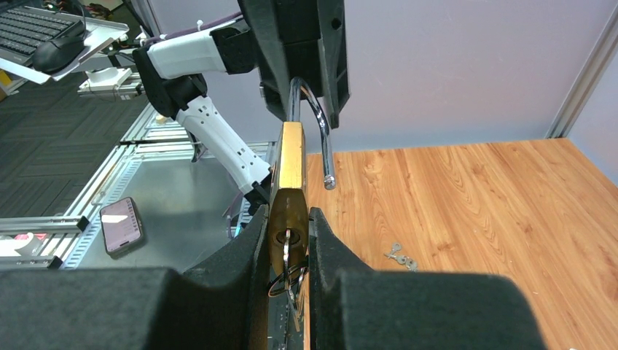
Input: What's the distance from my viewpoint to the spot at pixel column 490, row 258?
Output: Roughly 60.0cm
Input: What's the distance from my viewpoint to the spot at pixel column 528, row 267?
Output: Roughly 57.8cm
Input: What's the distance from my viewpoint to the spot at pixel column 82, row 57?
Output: Roughly 58.5cm
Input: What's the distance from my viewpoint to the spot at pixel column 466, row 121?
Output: Roughly 85.6cm
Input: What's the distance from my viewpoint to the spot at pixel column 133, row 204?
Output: Roughly 77.3cm
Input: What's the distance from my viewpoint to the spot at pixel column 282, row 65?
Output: Roughly 23.3cm
